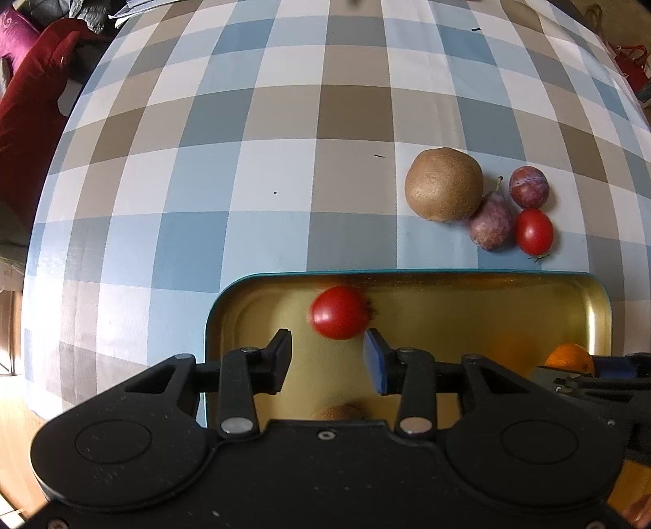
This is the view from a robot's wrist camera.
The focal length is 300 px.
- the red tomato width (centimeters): 3.9
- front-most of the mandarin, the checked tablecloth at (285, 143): mandarin
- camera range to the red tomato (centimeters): 18.3
